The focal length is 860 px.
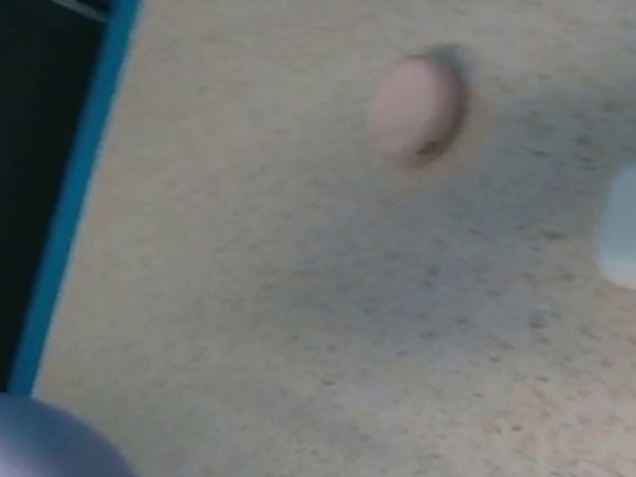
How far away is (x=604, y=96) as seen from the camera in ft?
1.034

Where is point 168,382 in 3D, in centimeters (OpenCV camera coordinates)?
(-8.5, 8.4, 51.1)

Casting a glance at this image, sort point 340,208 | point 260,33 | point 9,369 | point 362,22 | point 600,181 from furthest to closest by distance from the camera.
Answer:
point 9,369 → point 260,33 → point 362,22 → point 340,208 → point 600,181

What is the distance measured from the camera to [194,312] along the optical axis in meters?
0.511

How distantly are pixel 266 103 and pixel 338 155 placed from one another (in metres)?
0.088

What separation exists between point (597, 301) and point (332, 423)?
146 millimetres

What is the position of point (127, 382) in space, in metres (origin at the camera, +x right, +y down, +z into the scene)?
(-0.117, 0.091, 0.553)

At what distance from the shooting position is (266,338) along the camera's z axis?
445 millimetres

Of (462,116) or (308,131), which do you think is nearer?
(462,116)

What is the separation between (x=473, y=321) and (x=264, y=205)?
0.180 m

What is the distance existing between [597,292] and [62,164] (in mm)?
563

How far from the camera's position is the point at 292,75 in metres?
0.499

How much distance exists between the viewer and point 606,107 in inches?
12.32

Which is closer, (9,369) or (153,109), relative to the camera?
(153,109)

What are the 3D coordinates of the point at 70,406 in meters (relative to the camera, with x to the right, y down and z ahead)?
(-0.166, 0.115, 0.606)

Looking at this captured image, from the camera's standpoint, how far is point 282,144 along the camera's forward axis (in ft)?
1.596

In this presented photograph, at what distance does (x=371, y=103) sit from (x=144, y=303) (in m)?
0.217

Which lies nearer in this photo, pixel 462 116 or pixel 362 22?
pixel 462 116

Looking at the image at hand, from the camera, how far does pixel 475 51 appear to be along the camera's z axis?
0.381 m

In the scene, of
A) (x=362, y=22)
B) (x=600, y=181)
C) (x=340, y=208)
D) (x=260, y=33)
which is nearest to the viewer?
(x=600, y=181)

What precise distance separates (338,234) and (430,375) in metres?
0.102

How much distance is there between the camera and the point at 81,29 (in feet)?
2.510

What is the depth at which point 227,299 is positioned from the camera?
1.597 feet
